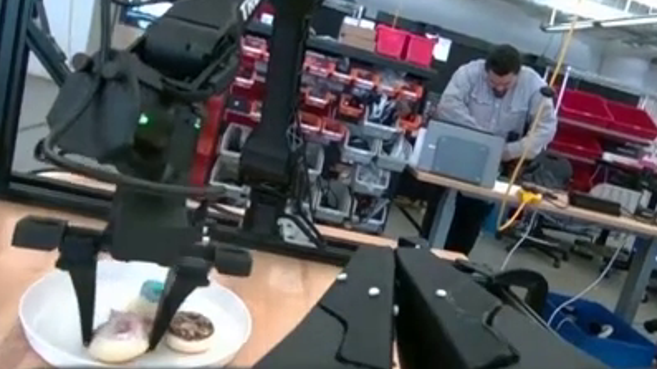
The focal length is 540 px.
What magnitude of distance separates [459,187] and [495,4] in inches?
122.06

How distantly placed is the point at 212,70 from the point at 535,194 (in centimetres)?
208.1

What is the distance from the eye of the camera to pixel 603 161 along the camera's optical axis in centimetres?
328.6

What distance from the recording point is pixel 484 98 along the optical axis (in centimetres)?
233.5

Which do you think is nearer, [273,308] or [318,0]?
[273,308]

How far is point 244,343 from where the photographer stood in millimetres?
462

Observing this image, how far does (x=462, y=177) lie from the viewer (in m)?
2.266

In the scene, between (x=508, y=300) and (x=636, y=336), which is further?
(x=636, y=336)

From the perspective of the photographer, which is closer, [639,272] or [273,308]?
[273,308]

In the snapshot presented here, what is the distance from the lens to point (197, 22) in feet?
1.403

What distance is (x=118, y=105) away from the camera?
36.0 cm

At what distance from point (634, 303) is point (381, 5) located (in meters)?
3.087

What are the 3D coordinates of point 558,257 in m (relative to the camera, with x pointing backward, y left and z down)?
(-3.678, -1.592, 0.503)

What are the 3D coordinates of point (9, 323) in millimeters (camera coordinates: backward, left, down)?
(-444, 262, 114)

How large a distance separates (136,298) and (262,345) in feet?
0.417

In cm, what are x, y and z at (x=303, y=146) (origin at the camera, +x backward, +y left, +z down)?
(-74.0, 3.4, -5.3)

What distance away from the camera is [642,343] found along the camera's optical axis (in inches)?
95.16

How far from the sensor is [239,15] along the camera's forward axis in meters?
0.451

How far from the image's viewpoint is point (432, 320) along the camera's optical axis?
2.95 inches

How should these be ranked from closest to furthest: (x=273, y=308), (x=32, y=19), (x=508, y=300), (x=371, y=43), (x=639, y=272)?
(x=273, y=308)
(x=32, y=19)
(x=508, y=300)
(x=371, y=43)
(x=639, y=272)

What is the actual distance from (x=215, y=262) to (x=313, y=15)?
1.193ft

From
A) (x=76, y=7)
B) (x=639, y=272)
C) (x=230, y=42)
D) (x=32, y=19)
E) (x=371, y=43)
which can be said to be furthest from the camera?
(x=76, y=7)

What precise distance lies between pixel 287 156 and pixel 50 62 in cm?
31.6
